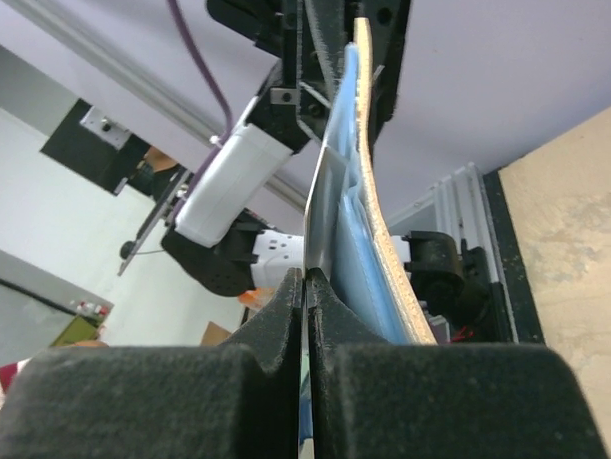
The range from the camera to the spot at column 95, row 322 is 2453 mm.
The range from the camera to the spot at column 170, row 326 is 2704 mm.
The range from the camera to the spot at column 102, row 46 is 651 mm.
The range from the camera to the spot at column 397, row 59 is 226 mm.
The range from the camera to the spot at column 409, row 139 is 699 mm.
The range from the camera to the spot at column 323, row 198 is 139 mm.
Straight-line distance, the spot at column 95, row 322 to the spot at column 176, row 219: 2397 mm.
